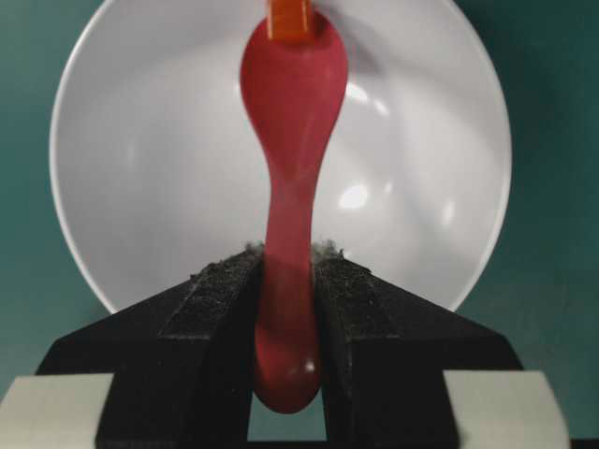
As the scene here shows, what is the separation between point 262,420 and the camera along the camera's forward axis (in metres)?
0.292

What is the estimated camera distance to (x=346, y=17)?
0.223 metres

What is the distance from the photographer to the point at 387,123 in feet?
0.798

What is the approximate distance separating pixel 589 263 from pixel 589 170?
4.0 cm

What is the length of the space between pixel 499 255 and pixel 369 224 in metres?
0.062

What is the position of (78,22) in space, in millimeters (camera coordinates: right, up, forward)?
(-95, 92, 267)

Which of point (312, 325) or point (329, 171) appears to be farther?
point (329, 171)

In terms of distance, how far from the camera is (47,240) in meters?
0.288

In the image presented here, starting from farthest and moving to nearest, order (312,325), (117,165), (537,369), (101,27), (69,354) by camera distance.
(537,369) > (117,165) > (101,27) > (312,325) > (69,354)

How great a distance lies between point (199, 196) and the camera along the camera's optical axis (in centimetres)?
25.7

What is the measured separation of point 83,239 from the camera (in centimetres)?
21.9

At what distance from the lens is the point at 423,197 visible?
0.776 ft

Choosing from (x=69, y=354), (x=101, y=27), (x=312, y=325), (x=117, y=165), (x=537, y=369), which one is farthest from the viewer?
(x=537, y=369)

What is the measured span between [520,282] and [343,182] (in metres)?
0.091

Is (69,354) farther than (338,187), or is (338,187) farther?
(338,187)

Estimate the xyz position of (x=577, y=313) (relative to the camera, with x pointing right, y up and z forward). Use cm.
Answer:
(12.4, -3.6, 26.8)

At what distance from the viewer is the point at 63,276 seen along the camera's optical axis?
291 mm

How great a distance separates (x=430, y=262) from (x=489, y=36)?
3.93 inches

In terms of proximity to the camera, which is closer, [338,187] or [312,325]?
[312,325]

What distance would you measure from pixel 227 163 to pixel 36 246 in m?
0.106

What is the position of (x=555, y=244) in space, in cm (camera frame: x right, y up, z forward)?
(11.2, -0.5, 26.3)

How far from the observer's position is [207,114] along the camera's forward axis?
250 millimetres

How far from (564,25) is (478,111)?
0.257 ft
